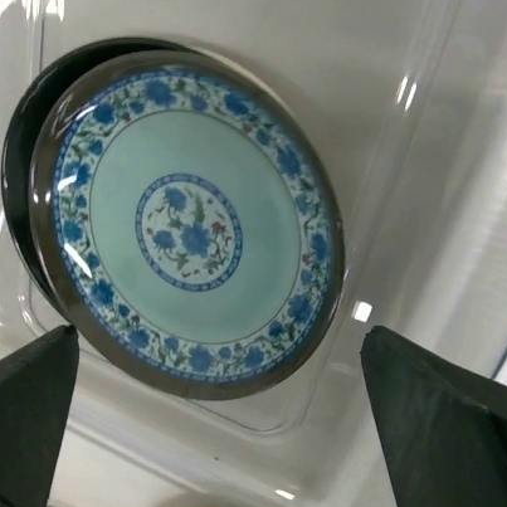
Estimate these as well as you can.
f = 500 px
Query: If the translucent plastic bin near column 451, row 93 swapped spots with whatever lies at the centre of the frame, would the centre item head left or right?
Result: right
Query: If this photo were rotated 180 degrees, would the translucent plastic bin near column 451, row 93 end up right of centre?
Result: no
